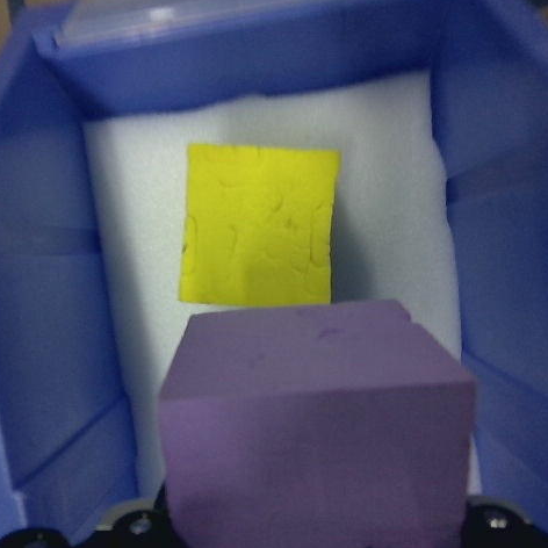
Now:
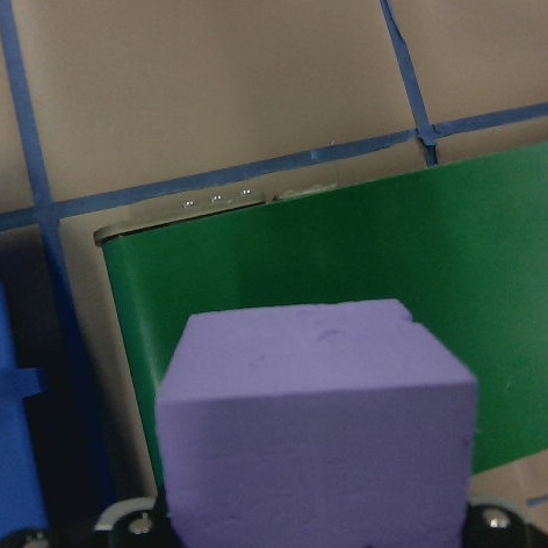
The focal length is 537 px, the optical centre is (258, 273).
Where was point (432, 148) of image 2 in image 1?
out of view
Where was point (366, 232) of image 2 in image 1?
out of view
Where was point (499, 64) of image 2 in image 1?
out of view
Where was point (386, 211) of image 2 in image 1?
out of view
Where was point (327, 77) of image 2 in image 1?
out of view
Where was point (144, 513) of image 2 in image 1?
on the gripper
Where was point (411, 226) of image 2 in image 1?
out of view
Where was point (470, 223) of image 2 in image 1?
out of view
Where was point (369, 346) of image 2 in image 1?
moved
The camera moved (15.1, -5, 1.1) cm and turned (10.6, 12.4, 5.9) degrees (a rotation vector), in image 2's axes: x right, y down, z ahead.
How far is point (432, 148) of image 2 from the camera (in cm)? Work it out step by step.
Match in image 1: out of view, so can't triangulate
Depth by eye ≈ 34.7 cm
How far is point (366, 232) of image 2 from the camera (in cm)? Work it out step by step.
Match in image 1: out of view, so can't triangulate
Depth by eye ≈ 25.8 cm
